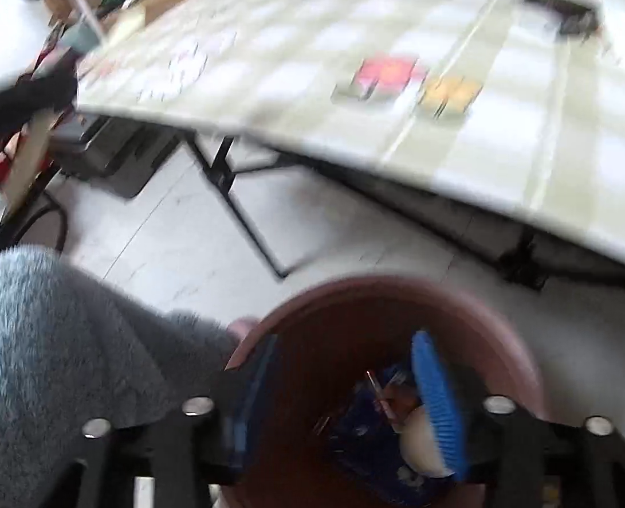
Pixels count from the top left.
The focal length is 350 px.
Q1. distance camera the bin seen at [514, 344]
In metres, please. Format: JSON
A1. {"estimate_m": 0.226}

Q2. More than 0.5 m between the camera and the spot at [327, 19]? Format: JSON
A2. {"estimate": false}

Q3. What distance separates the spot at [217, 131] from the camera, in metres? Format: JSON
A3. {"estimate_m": 0.199}

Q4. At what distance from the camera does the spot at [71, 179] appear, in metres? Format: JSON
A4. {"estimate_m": 1.308}

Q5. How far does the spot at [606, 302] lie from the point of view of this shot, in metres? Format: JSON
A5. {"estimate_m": 0.484}

